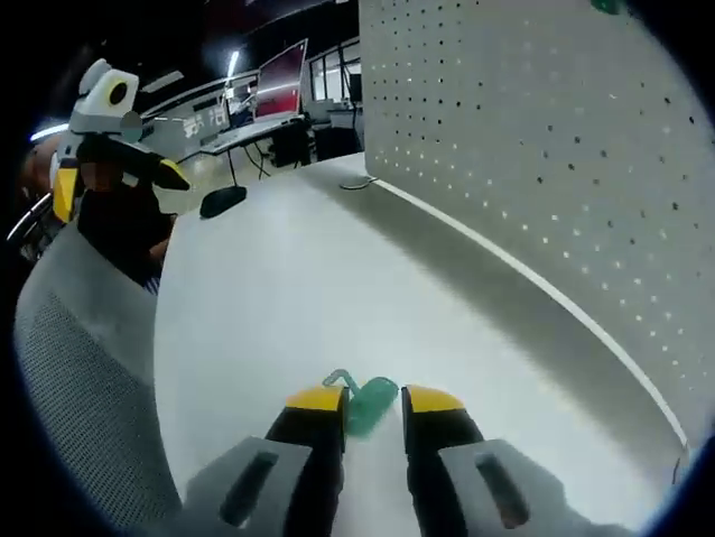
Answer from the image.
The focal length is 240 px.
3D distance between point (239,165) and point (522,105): 169 inches
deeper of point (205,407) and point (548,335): point (548,335)
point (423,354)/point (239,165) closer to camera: point (423,354)
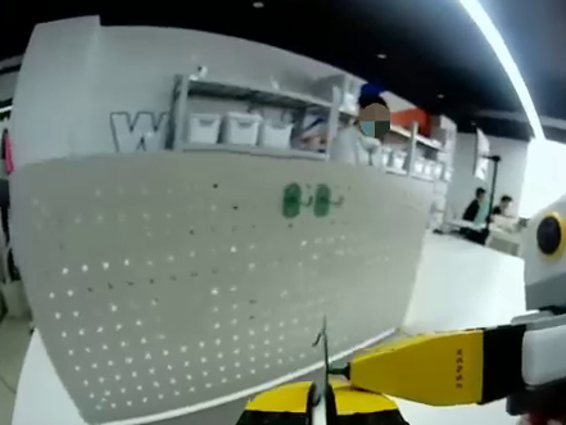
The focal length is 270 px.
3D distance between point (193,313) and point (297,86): 125 inches
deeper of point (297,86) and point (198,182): point (297,86)
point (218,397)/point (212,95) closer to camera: point (218,397)
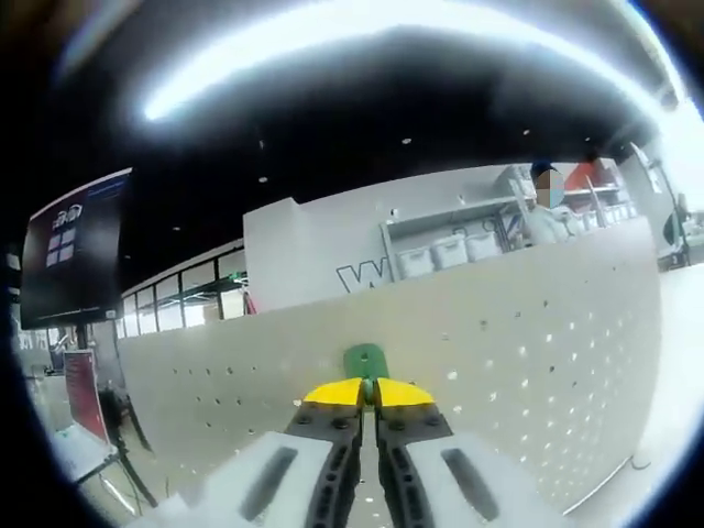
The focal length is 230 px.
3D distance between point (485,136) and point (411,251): 69 inches
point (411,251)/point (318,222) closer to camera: point (411,251)
